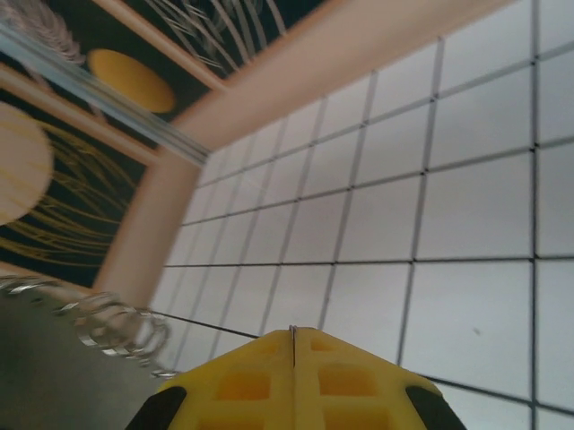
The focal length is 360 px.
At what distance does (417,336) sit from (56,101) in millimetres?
820

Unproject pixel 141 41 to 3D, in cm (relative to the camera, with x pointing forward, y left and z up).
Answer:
(63.1, 26.1, 31.8)

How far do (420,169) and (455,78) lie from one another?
0.388 ft

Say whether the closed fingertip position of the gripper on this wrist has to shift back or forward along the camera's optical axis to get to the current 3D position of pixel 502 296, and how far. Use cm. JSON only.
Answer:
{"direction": "forward", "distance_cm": 17.6}

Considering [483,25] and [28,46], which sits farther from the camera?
[28,46]

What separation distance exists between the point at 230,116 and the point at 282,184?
0.908 ft

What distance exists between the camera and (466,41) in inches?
16.15

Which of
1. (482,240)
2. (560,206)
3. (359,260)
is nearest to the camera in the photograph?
(560,206)

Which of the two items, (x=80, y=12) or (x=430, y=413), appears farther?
(x=80, y=12)

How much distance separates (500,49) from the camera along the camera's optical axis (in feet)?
1.215

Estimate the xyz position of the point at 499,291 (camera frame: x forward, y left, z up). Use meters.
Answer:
(0.272, -0.164, -0.056)

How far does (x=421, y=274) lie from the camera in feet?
1.071

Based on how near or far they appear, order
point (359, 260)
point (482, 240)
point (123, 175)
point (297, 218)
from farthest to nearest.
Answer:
point (123, 175) > point (297, 218) > point (359, 260) > point (482, 240)

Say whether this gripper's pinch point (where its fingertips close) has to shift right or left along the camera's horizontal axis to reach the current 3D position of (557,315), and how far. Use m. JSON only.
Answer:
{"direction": "right", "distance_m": 0.182}

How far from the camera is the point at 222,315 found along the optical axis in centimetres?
53.9

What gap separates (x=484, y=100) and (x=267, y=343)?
14.77 inches

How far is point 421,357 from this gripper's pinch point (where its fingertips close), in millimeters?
243

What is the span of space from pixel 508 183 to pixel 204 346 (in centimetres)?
45.8

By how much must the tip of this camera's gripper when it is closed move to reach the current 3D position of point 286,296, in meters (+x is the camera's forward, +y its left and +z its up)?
(0.359, 0.002, -0.064)

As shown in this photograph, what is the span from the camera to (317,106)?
599 mm

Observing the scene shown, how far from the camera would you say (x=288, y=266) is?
1.555 feet

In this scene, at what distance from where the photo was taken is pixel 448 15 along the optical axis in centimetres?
43.6

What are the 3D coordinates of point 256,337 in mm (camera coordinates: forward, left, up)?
(460, 40, -154)

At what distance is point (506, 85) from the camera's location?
34.6 cm

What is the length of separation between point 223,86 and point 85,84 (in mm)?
328

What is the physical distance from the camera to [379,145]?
0.443 metres

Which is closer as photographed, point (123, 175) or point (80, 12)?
point (80, 12)
